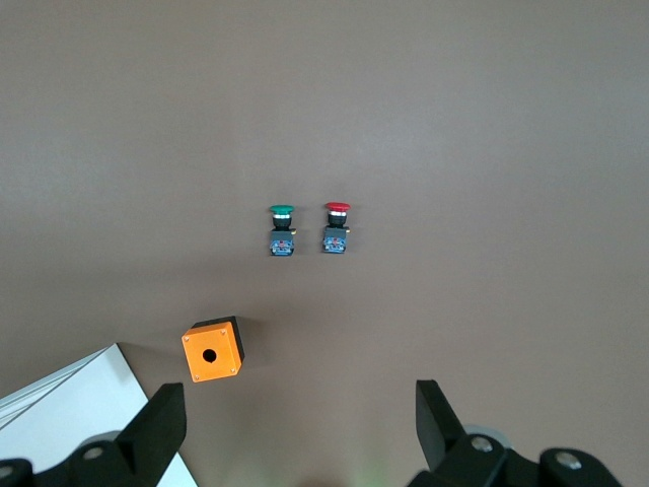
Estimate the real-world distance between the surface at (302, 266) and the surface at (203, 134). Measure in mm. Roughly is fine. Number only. 264
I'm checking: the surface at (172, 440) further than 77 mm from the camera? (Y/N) Y.
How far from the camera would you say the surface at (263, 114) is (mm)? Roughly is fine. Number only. 617
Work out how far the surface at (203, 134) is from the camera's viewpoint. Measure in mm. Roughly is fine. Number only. 621
